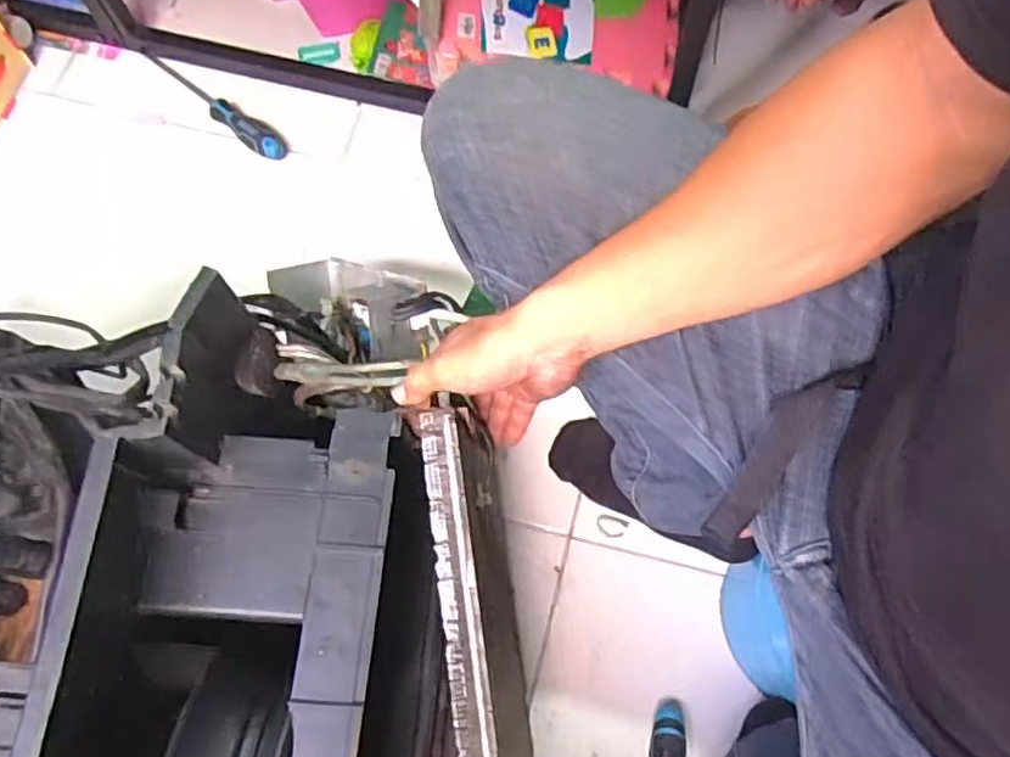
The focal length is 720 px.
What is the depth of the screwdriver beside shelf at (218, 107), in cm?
92.1
